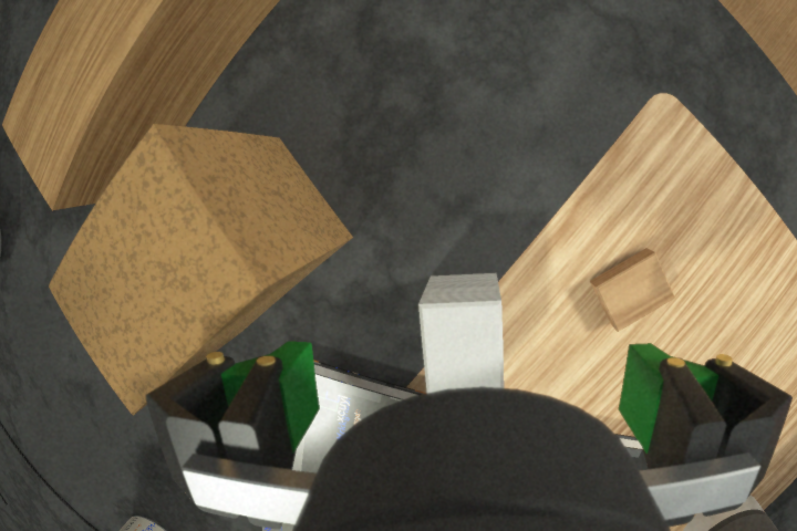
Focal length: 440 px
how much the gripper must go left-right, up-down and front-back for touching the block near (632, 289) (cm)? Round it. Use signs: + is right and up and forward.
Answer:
(6, 2, 4)
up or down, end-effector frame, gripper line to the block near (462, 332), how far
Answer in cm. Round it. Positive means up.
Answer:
1
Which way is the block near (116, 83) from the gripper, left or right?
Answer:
left
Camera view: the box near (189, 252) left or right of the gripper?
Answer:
left
